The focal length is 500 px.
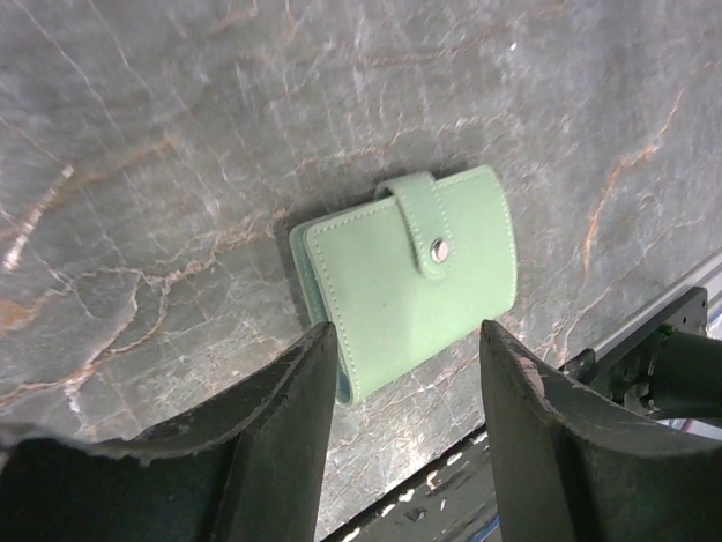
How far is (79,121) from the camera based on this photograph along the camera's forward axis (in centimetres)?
15.1

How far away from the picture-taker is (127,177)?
160 mm

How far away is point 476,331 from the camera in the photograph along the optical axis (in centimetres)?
26.0

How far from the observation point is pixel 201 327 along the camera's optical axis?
178mm

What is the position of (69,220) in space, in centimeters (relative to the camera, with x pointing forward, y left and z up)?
(15.3, 8.3, 1.5)

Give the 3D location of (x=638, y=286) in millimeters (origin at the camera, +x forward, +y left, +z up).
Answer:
(358, -211, -11)

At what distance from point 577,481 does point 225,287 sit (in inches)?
5.69

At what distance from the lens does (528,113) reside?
260mm

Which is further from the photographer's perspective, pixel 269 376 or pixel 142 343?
pixel 142 343

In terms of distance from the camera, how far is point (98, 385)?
0.163 meters

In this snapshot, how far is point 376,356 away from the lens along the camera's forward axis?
0.198 metres

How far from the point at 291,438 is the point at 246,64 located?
0.133m

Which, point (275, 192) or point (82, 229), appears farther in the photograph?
point (275, 192)

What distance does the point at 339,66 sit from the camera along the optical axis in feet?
0.637

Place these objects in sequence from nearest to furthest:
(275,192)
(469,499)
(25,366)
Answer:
1. (25,366)
2. (275,192)
3. (469,499)

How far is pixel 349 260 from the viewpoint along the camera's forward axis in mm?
186

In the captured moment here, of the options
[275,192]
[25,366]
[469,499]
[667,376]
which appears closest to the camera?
[25,366]

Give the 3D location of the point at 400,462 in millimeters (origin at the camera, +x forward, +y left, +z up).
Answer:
(240, -20, -93)

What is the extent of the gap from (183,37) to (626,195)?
294 millimetres

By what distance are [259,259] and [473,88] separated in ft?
0.434

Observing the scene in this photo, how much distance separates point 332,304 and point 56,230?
0.086m

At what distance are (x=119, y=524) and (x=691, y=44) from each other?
46.1cm

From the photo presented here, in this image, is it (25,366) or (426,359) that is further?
(426,359)
